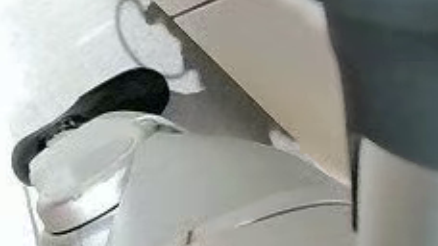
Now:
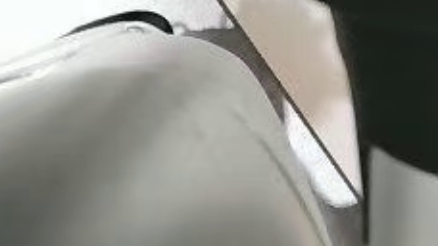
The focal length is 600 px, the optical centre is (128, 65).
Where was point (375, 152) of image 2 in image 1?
on the gripper
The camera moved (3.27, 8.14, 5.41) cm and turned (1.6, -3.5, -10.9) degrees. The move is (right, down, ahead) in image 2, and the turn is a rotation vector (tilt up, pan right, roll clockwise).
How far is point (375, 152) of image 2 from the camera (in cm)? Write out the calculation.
Same point in image 1: it moves with the camera, so can't triangulate
Estimated depth: about 7.1 cm
